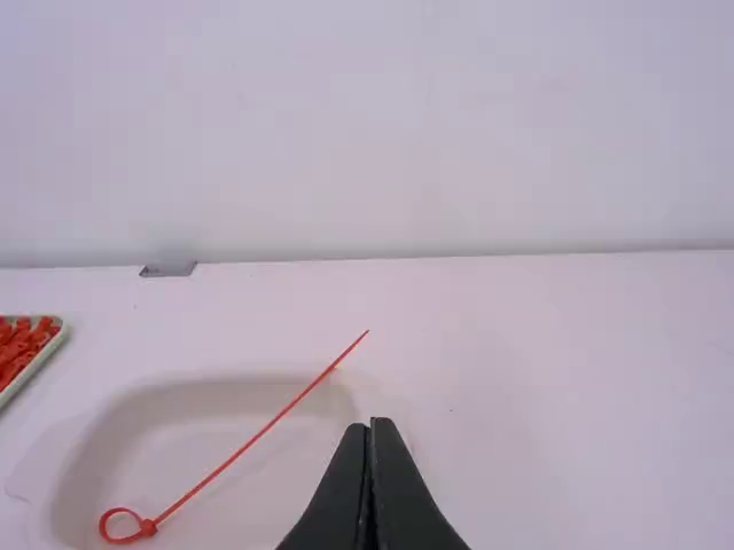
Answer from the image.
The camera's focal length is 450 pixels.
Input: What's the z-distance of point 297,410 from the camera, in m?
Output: 0.350m
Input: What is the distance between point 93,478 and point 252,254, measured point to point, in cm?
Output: 34.8cm
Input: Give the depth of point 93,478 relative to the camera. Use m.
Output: 0.290m
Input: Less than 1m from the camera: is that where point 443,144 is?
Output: yep
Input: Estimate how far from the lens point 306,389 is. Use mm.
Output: 353mm
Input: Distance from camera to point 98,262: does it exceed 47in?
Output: nope
